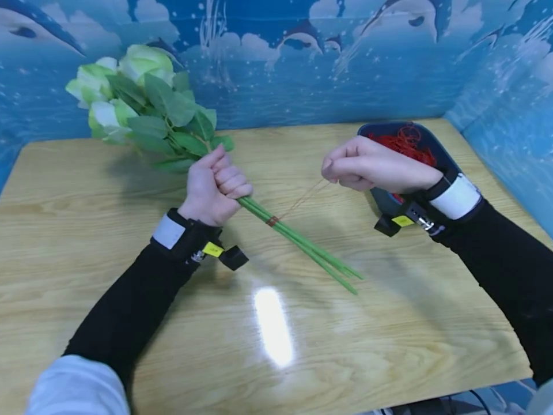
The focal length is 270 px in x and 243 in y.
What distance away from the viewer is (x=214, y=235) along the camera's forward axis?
0.339 meters

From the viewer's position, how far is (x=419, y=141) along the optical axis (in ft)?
2.002

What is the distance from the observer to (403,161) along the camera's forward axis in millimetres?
299

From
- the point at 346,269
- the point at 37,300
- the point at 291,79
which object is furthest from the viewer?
the point at 291,79

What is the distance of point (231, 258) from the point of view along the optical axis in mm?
325

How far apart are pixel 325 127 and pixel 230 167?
1.310 feet

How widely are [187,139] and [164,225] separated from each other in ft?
0.420

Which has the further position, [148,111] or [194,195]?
[148,111]

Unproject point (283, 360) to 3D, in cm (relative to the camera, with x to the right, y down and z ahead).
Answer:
(0.9, 23.1, 37.3)

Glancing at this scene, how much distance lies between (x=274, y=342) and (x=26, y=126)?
2.107 feet

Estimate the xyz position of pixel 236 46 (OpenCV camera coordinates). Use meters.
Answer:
(-0.065, -0.286, 0.437)

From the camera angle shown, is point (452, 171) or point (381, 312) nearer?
point (452, 171)

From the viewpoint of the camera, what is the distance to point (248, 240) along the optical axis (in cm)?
47.0

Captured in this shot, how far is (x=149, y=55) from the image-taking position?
35.3cm

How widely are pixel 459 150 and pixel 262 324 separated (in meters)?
0.634

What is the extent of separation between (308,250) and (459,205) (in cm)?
16.5

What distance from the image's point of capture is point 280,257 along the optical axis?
457 millimetres

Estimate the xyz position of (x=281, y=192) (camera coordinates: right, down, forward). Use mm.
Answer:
(9, -32, 546)

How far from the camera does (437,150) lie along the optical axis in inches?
22.96

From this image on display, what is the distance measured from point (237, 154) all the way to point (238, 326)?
38.2 centimetres

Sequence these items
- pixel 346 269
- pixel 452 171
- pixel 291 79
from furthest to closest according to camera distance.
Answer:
pixel 291 79
pixel 346 269
pixel 452 171

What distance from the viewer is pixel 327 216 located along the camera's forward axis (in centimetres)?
51.7
